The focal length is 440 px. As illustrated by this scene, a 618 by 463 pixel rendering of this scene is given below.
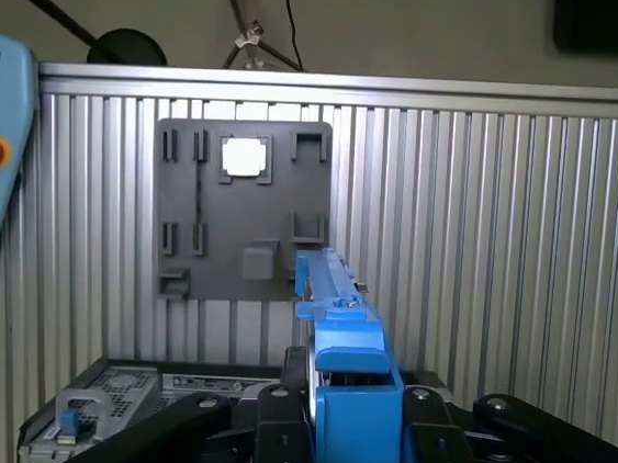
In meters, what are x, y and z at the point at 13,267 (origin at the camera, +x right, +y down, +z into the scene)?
(-0.355, 0.043, 0.509)

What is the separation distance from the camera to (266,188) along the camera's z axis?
51.1 centimetres

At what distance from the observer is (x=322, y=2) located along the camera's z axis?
1.291m

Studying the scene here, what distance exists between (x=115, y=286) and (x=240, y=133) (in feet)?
0.782

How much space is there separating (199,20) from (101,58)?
30.6 centimetres

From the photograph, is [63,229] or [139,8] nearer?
[63,229]

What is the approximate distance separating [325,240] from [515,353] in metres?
0.284

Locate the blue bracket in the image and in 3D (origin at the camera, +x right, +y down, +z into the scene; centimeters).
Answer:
(339, 327), at (0.8, 2.7, 12.2)

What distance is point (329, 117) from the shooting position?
520 millimetres

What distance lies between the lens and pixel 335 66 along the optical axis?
130.2 centimetres

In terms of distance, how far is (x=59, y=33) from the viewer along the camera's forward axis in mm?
1247

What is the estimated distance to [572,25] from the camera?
1289 millimetres

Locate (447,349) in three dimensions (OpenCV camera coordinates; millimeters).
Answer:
(172, 147, 547)

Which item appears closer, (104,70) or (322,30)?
(104,70)

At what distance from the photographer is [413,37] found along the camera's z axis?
4.310 feet

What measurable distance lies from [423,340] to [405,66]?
1.010 meters

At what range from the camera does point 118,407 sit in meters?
0.430
